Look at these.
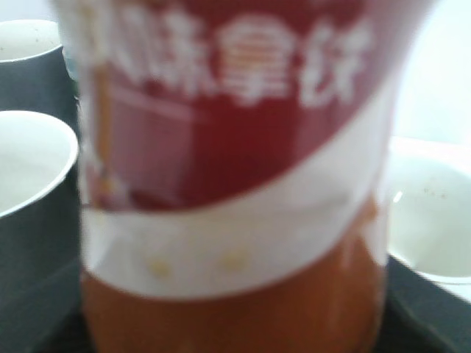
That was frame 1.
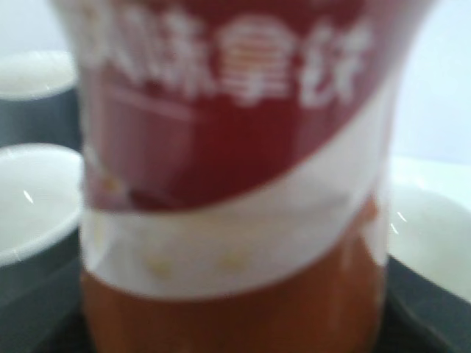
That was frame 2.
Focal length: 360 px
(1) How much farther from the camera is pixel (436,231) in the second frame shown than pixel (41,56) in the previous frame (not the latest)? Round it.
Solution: 6 centimeters
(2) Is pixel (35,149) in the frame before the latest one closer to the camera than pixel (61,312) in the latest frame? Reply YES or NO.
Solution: NO
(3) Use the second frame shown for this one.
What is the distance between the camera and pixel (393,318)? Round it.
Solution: 7 centimeters
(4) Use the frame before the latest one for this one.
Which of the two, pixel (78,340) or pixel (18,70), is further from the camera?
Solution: pixel (18,70)
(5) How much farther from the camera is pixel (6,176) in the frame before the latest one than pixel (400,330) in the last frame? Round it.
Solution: 12 centimeters
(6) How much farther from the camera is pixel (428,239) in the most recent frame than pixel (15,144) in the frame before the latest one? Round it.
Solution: 10 centimeters
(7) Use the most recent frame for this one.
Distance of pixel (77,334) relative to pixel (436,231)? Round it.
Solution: 30 centimeters
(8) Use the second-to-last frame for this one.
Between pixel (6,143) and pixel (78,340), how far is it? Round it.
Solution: 15 centimeters
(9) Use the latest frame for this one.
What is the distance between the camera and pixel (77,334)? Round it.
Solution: 6 centimeters
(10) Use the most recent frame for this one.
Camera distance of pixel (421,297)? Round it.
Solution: 7 centimeters
